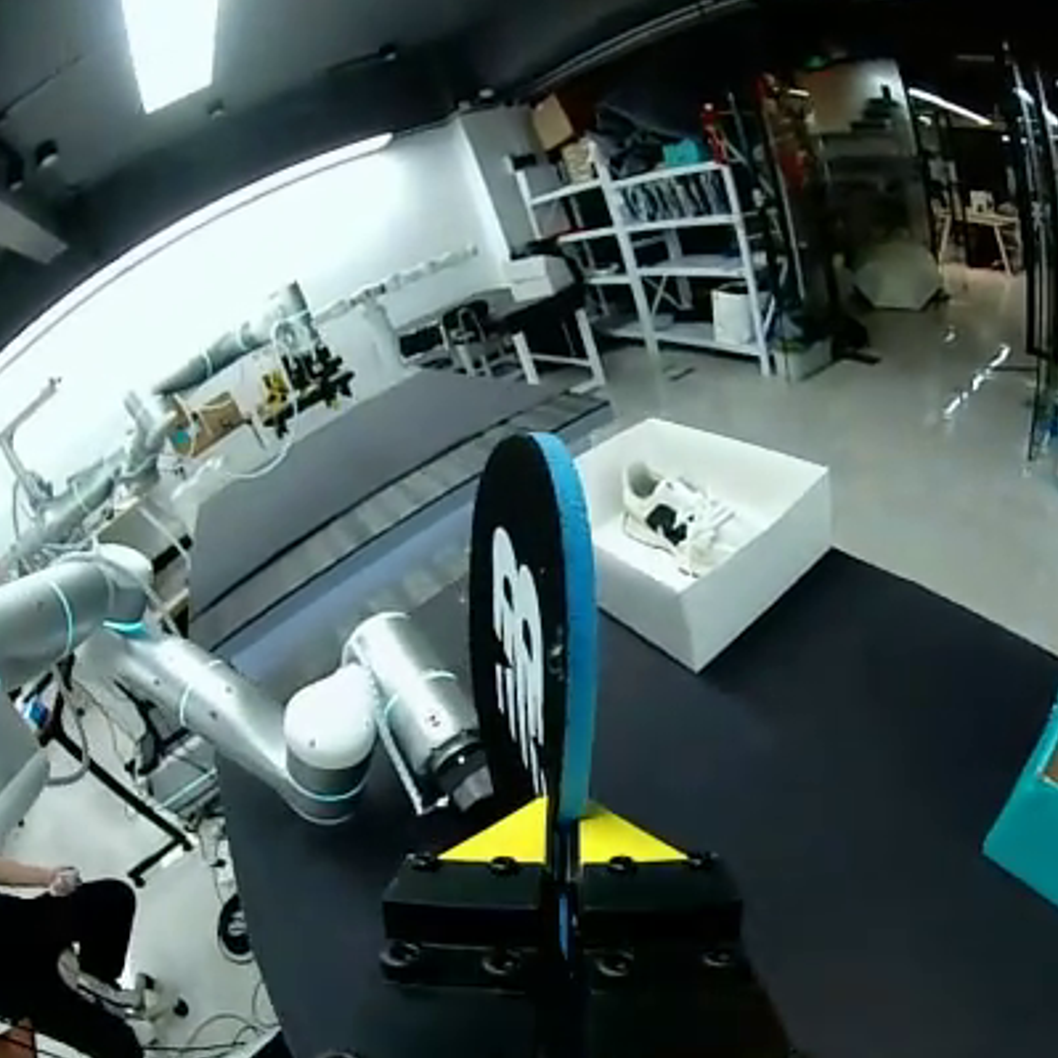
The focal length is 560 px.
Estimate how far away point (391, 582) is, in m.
1.073
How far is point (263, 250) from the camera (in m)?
3.351
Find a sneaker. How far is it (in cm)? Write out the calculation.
Location: (672, 515)
Edge pixels: (656, 547), (694, 486)
Apparent size = √((694 − 656)² + (547 − 486)²) = 72 px
Physical size ≈ 11.2 cm
Distance from the camera = focal length × physical size / apparent size = 560 × 11.2 / 72 = 87.1 cm
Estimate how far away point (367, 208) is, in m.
3.614
